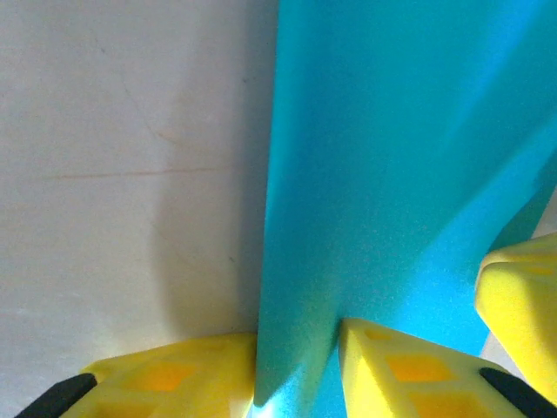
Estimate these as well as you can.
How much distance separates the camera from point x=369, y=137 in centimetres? 6.7 centimeters.
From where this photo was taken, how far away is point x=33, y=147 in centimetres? 5.1 centimeters.
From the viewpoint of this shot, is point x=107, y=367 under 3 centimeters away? No.
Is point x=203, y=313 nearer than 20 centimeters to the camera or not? Yes.
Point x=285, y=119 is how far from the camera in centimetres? 5.9 centimeters.
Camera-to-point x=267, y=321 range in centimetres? 7.7 centimeters.
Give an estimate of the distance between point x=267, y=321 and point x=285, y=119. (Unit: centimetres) 4.5 centimeters.
